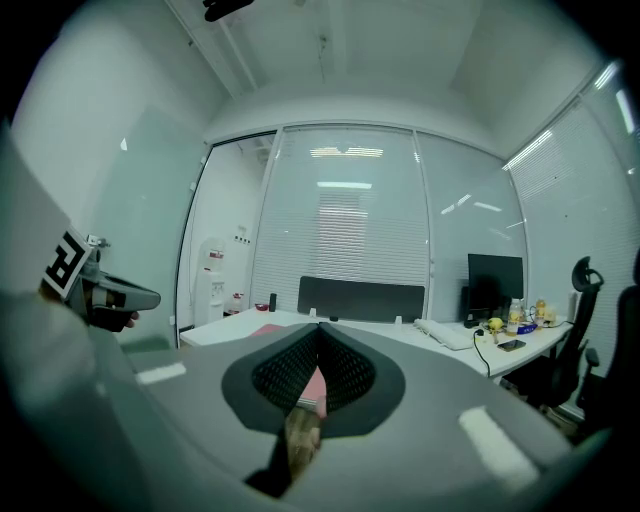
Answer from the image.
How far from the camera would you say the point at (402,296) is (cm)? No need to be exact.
The point at (402,296) appears at a camera distance of 83 centimeters.
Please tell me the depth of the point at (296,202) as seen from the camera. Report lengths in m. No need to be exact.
The point at (296,202) lies at roughly 1.04 meters from the camera.
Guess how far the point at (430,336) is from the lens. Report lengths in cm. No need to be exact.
The point at (430,336) has a depth from the camera of 60 centimeters.
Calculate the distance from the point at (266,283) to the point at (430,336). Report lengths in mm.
distance from the point at (266,283) to the point at (430,336) is roughly 1024 millimeters
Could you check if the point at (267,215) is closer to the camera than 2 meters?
Yes.
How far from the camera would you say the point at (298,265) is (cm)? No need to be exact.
In this image, the depth of the point at (298,265) is roughly 98 centimeters.
